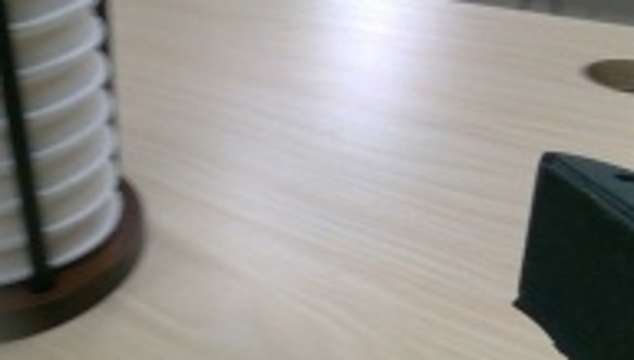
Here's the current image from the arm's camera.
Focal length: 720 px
Q: How far from the camera would you say point (450, 246) is? Measure in metres. Tell me briefly.
A: Maybe 0.266m.
Q: How far from the camera would you say point (417, 341) is? Measure in metres. Tell me briefly.
A: Maybe 0.223m.
Q: How far from the camera would you say point (440, 206) is? Measure in metres. Tell me briefly.
A: Maybe 0.289m.
Q: How far from the camera would you say point (321, 312) is? Measure in metres. Tell me briefly.
A: Maybe 0.232m.
Q: How far from the camera would you say point (615, 335) is? Measure in metres. Tell me briefly.
A: Maybe 0.092m.
